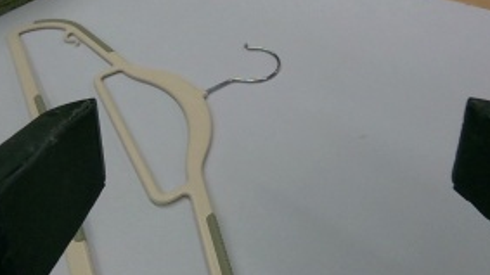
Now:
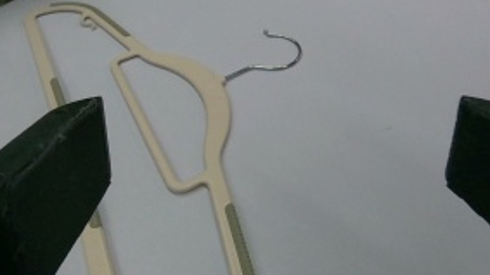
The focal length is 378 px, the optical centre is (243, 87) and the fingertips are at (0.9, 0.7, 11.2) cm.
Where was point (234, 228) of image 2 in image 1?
[216, 237]
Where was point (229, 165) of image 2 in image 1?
[211, 176]
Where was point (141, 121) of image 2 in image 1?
[124, 135]
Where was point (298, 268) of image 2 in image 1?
out of view
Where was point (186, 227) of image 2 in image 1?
[168, 238]
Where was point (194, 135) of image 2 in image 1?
[177, 148]
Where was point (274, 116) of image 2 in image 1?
[254, 127]
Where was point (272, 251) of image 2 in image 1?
[253, 259]
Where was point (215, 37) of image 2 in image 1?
[197, 51]
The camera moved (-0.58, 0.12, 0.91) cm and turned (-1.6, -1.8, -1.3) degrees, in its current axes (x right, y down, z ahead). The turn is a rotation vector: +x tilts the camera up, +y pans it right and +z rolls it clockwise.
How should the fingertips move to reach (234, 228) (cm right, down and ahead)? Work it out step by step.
Same point in image 1: (216, 237)
Lens distortion: small
Corrected for the turn = (216, 237) rotated by (1.6, 1.8, 1.3) degrees = (225, 224)
Shift in x = 225 - 234 = -9 px, too small to triangulate
Depth by eye ≈ 21.1 cm
Right of the camera = (x - centre x) * depth / focal length = (234 - 243) * 21.1 / 378 = -0.5 cm
Down from the camera = (y - centre y) * depth / focal length = (228 - 87) * 21.1 / 378 = 7.9 cm
Offset = (right, down, depth) - fingertips = (-0.5, 7.9, 21.1) - (0.9, 0.7, 11.2) = (-1.4, 7.2, 9.9) cm
Would closing now pinch that exact spot? no
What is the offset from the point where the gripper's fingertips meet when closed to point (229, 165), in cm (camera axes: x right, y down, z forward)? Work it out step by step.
Same point in image 1: (211, 176)
Lens distortion: small
Corrected for the turn = (211, 176) rotated by (1.6, 1.8, 1.3) degrees = (221, 164)
Shift in x = 221 - 229 = -8 px, too small to triangulate
Depth by eye ≈ 24.6 cm
Right of the camera = (x - centre x) * depth / focal length = (229 - 243) * 24.6 / 378 = -0.9 cm
Down from the camera = (y - centre y) * depth / focal length = (165 - 87) * 24.6 / 378 = 5.1 cm
Offset = (right, down, depth) - fingertips = (-0.9, 5.1, 24.6) - (0.9, 0.7, 11.2) = (-1.8, 4.4, 13.4) cm
Would closing now pinch that exact spot? no
